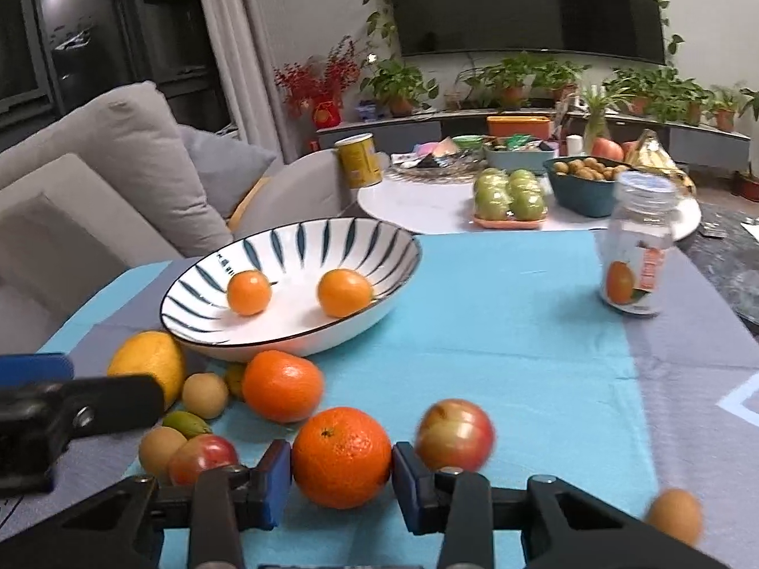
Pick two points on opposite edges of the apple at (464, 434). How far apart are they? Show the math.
True size ≈ 3.1 cm
Edges: (416, 433), (495, 436)
Size in pixels = sqrt((495 - 416)^2 + (436 - 433)^2) = 79 px
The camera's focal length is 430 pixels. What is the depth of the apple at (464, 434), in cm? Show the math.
Distance = focal length * true size / size in pixels = 430 * 3.1 / 79 = 16.9 cm
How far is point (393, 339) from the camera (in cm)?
25.4
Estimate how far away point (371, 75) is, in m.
2.038
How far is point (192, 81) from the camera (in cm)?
178.4
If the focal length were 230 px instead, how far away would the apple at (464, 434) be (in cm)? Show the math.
Distance = focal length * true size / size in pixels = 230 * 3.1 / 79 = 9.0 cm
